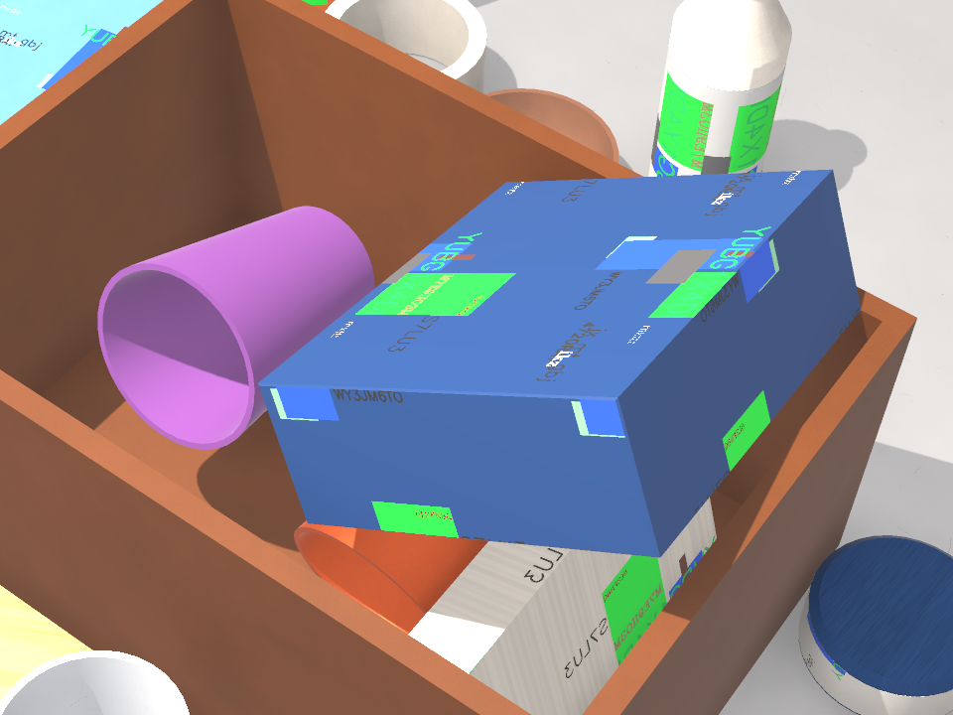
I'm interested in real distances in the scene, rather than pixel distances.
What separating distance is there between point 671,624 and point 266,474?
299 millimetres

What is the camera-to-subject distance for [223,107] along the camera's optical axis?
952mm

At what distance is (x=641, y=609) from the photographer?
842mm

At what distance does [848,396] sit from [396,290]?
188mm

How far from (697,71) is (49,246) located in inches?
13.49

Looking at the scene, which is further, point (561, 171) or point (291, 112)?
point (291, 112)

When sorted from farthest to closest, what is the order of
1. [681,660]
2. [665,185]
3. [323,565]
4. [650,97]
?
[650,97] → [323,565] → [665,185] → [681,660]

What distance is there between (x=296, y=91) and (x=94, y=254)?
0.128 m

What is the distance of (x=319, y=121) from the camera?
0.921m

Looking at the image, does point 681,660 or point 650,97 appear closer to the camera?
point 681,660

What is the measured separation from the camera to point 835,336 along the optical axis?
0.755m

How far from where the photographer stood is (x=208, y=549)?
69.8cm

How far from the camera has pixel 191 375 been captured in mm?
854

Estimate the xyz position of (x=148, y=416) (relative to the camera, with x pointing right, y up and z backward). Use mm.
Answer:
(-147, -27, -833)

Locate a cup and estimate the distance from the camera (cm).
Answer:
(261, 303), 79.4 cm

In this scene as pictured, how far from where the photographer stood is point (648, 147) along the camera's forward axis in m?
1.077

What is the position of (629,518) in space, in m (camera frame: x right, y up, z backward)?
(0.053, -0.056, -0.640)

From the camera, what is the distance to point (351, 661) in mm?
684
